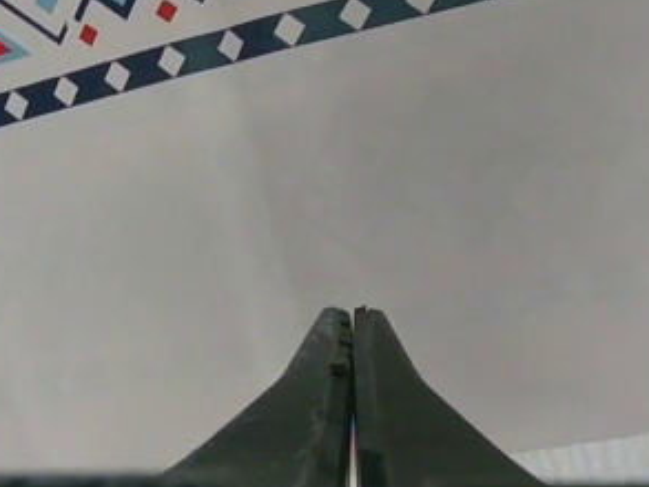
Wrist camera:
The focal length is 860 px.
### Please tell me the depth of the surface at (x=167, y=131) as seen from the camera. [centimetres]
About 25.3 cm

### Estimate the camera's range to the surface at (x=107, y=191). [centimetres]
About 26.3 cm

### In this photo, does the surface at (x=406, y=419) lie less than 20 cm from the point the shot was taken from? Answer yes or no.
Yes

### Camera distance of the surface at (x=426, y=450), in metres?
About 0.085 m

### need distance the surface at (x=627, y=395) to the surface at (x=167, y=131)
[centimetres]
About 15.0 cm

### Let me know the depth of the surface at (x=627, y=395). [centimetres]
About 23.4 cm

